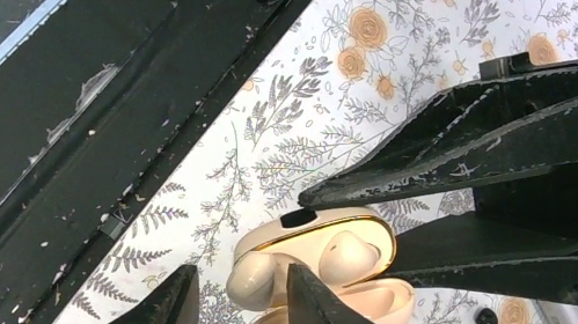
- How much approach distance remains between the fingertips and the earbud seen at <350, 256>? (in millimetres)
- ~6 mm.
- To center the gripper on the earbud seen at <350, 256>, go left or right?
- Right.
